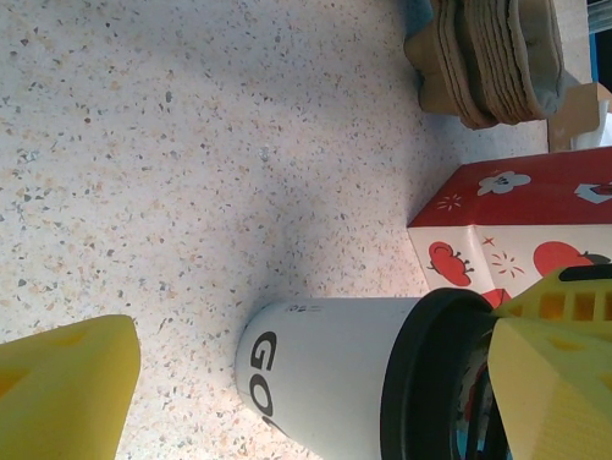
Operator: Give the along-axis distance from the fingertip plane to the cup near (331, 368).
Robot: 2.6 inches in the pointing direction.
Operator: Determine the lateral and vertical displacement of the end effector required to align it with the cup near (331, 368) in the tool frame.
Robot: 0.3 inches to the right and 3.4 inches down to line up with the cup near (331, 368).
